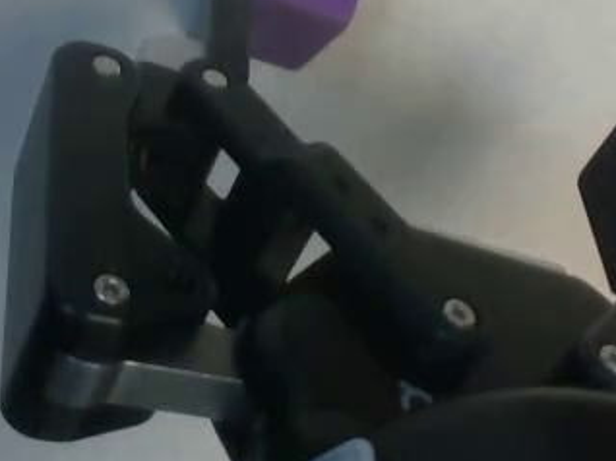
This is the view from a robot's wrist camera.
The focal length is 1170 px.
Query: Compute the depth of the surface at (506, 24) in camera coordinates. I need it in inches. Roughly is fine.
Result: 11 inches
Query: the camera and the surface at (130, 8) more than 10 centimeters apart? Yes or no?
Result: Yes
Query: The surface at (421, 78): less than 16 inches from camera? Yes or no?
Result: Yes
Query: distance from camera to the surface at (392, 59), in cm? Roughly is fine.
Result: 29 centimeters
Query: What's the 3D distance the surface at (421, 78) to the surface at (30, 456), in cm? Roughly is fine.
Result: 18 centimeters
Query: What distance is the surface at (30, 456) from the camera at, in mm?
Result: 368 millimeters
